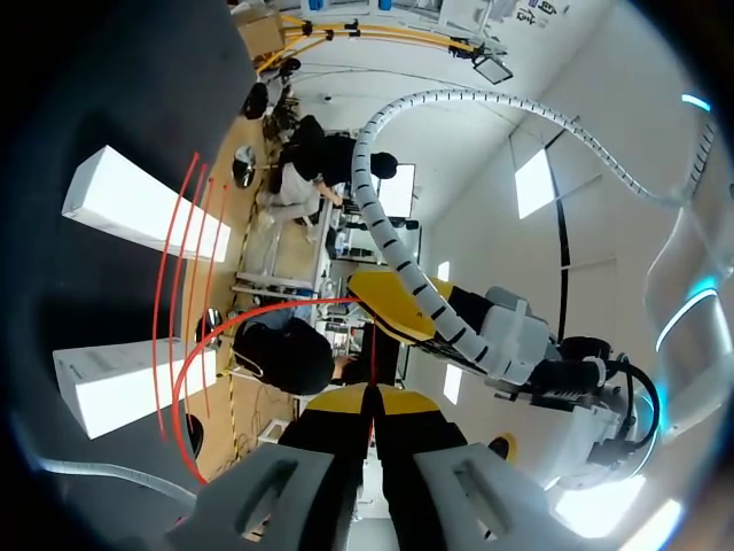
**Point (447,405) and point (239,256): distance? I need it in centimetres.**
359 cm

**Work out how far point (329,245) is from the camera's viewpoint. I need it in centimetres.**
191 cm

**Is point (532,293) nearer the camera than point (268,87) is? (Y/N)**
N

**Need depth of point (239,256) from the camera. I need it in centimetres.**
184 cm

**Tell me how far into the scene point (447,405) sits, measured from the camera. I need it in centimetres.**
340 cm

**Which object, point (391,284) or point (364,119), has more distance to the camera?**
Point (364,119)

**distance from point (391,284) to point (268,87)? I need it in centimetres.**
201 cm

